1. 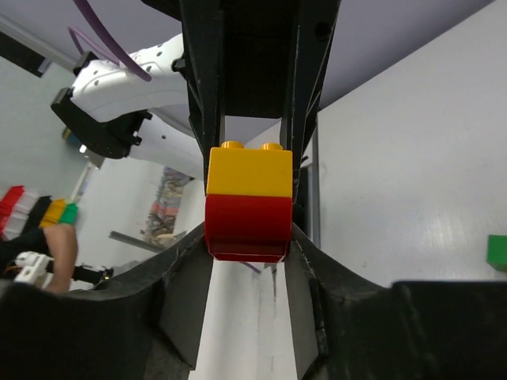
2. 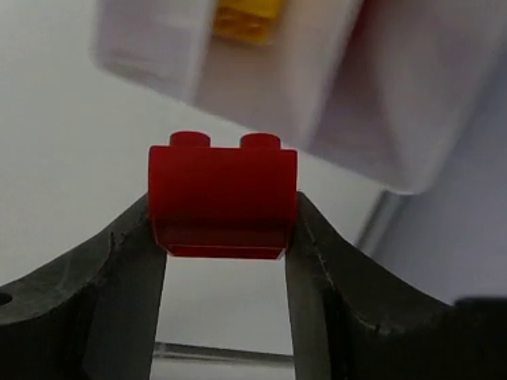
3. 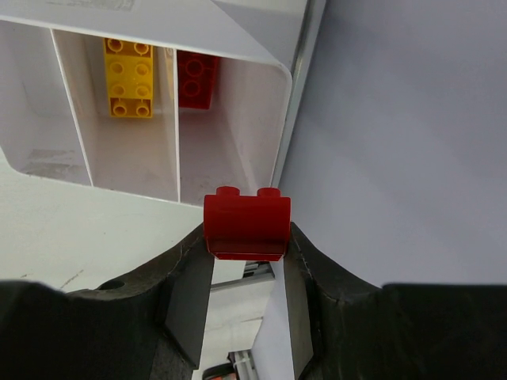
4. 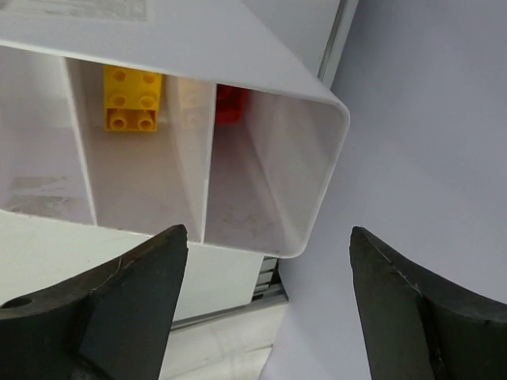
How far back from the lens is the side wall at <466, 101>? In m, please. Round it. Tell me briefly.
0.22 metres from the camera.

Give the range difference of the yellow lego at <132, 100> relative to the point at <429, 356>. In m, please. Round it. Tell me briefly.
It's 0.17 metres deeper.

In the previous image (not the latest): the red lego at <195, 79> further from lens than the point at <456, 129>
yes

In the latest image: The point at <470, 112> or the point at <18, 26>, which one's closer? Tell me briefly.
The point at <18, 26> is nearer.

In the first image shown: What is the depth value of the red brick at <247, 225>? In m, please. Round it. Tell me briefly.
I'd estimate 0.11 metres.

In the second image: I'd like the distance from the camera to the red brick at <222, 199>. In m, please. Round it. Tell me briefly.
Roughly 0.11 metres from the viewpoint.

